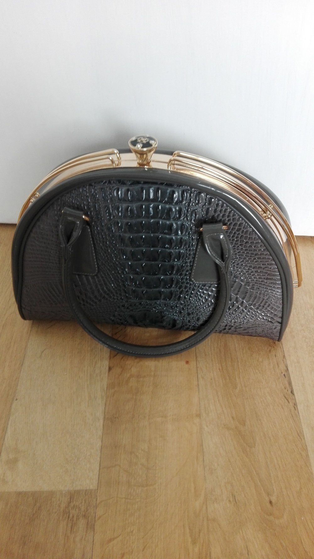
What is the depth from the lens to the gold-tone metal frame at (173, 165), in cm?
44.9
